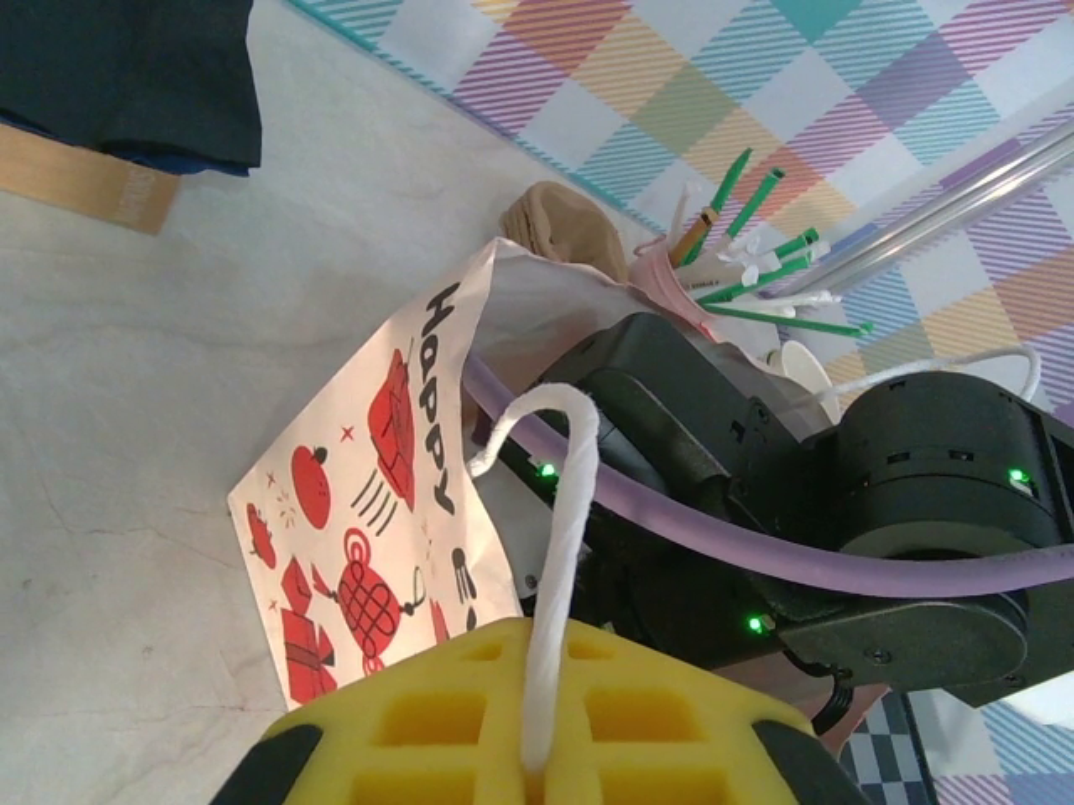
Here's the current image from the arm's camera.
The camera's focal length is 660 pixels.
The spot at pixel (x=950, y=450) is 32.1 cm above the table.
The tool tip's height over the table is 29.6 cm.
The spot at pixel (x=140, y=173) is 5.1 cm above the table.
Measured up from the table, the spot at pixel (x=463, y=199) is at 0.0 cm.
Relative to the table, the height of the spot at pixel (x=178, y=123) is 6.8 cm.
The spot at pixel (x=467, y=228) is 0.0 cm above the table.
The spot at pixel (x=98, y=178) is 3.8 cm above the table.
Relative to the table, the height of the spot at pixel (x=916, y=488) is 31.4 cm.
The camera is 37.2 cm above the table.
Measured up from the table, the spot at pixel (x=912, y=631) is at 30.2 cm.
